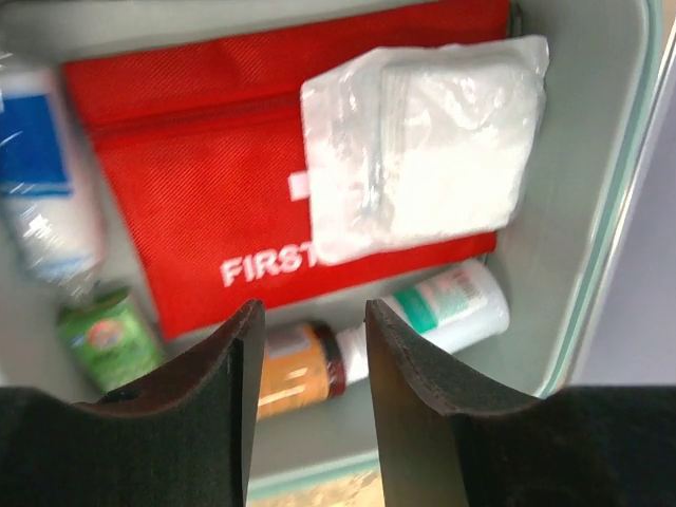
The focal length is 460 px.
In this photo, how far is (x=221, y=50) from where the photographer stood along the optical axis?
0.178m

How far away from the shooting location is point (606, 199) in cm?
19.5

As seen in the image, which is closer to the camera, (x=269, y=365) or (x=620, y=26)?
(x=620, y=26)

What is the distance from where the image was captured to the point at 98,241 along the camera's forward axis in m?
0.191

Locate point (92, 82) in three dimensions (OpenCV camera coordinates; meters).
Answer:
(-0.092, -0.064, 0.168)

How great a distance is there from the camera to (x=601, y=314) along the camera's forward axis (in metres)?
0.397

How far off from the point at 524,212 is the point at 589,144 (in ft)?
0.171

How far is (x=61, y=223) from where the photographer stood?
0.582ft

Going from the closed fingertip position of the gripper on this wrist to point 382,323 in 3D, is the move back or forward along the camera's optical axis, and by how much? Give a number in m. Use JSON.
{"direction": "back", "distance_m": 0.030}

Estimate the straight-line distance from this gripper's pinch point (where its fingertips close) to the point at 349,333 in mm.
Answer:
115

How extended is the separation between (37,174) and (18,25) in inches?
2.20

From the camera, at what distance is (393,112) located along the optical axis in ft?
0.631

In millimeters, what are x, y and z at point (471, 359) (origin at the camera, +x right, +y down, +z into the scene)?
(80, 64, 278)

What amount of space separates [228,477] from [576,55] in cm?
19.9

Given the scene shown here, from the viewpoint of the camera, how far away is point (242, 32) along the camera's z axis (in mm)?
189

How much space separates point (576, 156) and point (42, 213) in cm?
22.1

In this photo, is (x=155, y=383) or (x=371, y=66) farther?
(x=371, y=66)

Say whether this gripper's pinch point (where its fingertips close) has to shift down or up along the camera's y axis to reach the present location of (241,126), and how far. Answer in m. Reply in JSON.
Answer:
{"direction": "up", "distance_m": 0.070}

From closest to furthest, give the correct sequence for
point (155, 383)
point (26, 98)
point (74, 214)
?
point (155, 383) → point (26, 98) → point (74, 214)

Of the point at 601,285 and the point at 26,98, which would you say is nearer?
the point at 26,98

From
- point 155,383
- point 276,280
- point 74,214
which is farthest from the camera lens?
point 276,280

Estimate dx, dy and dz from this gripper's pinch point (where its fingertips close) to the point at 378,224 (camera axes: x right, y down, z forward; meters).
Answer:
(0.027, -0.032, 0.072)

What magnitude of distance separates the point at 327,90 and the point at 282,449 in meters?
0.174

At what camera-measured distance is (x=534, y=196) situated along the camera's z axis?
23.0 centimetres

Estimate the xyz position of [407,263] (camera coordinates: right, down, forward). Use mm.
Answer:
(37, 6, 251)

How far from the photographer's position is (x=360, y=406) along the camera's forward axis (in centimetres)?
25.2

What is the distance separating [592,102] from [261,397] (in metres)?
0.198
